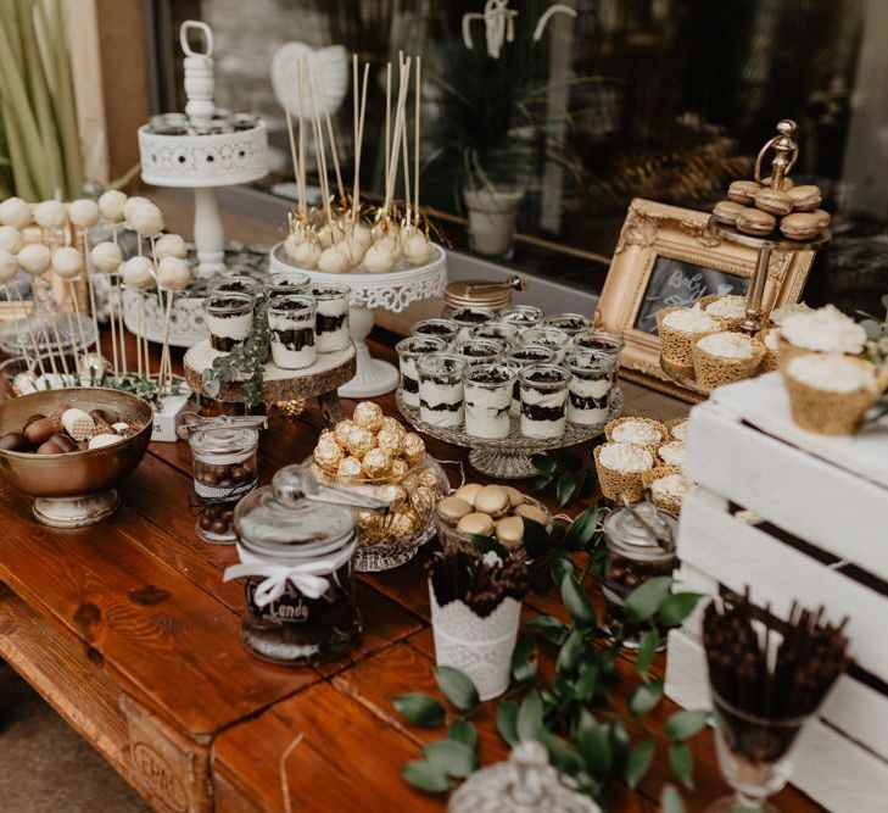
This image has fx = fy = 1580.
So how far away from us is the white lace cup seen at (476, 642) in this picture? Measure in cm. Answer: About 159.8 cm.
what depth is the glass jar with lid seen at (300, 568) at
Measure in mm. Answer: About 1632 mm.
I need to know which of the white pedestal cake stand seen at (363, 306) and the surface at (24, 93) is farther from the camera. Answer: The surface at (24, 93).
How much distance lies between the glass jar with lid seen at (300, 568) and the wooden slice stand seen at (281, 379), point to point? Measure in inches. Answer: About 16.6 in.
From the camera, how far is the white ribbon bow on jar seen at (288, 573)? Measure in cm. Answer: About 163.2 cm.
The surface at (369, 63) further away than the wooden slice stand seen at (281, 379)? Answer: Yep.
